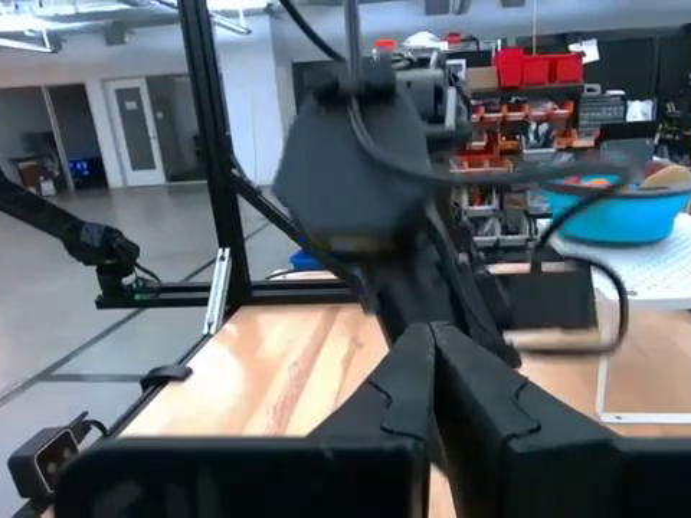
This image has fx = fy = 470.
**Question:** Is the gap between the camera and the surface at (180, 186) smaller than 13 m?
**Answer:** yep

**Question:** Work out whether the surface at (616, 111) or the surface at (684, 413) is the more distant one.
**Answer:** the surface at (616, 111)

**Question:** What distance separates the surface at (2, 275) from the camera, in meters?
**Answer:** 4.13 m

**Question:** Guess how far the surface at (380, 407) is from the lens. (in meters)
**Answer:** 0.06 m

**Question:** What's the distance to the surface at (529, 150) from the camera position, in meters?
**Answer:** 2.18 m

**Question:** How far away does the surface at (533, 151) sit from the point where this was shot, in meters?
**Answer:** 2.16 m

